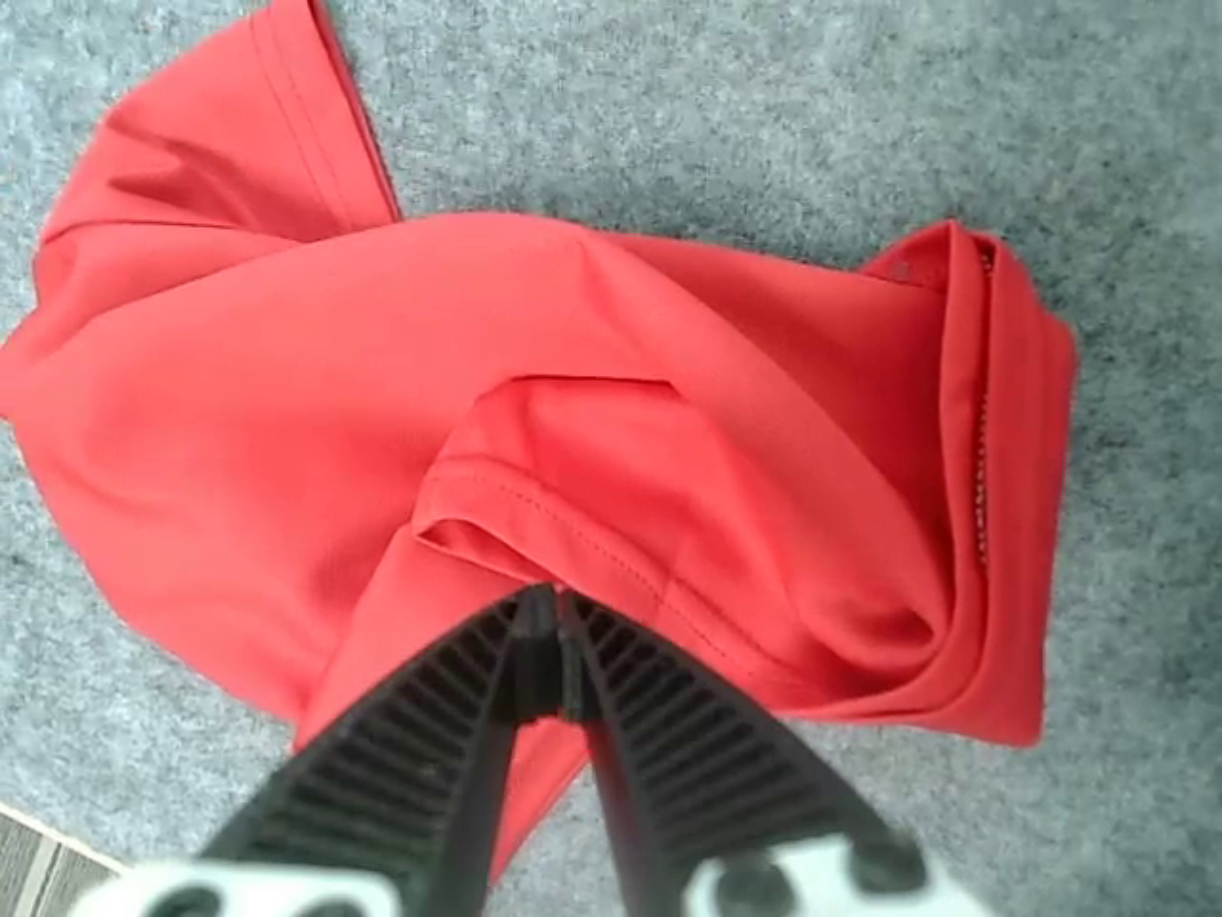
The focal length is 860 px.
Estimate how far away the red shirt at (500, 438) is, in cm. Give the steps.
True span ≈ 23.9 cm
Endpoints: (36, 278), (1043, 625)
Span in the image = √((1043 - 36)² + (625 - 278)²) = 1065 px
Depth = focal length · true span / span in the image = 860 · 23.9 / 1065 = 19.3 cm
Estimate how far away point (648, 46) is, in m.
0.215
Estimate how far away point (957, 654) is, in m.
0.150
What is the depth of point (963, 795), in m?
0.235
